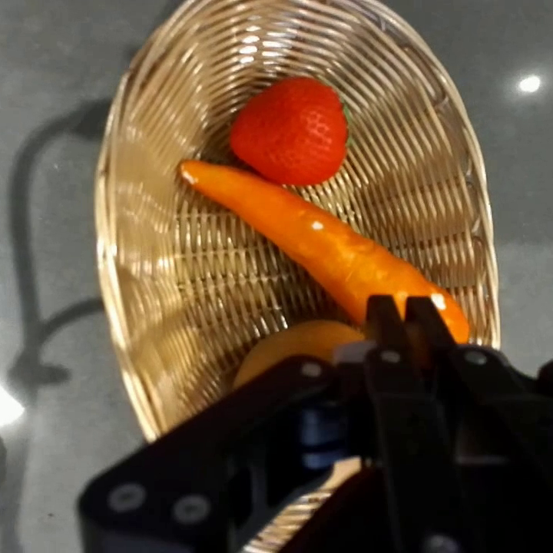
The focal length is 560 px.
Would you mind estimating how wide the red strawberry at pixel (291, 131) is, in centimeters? About 4.7 cm
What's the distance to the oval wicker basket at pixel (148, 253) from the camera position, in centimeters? About 21.7 cm
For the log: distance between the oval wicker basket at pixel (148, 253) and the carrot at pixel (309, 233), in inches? About 2.5 in
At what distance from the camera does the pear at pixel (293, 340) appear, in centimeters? About 22.2 cm
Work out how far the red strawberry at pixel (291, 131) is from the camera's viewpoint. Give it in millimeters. About 218 mm
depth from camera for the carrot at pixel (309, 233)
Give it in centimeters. About 23.2 cm
